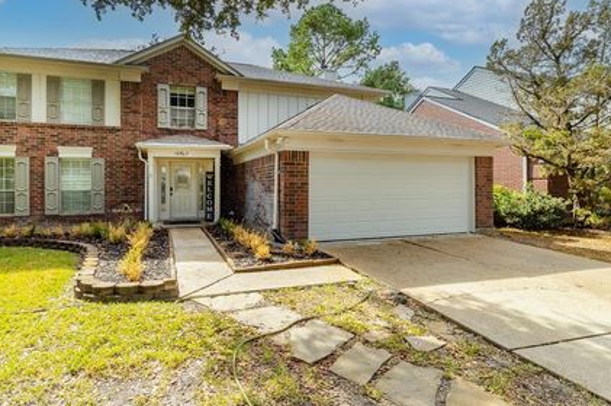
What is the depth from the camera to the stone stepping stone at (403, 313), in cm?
439.1
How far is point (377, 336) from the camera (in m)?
3.713
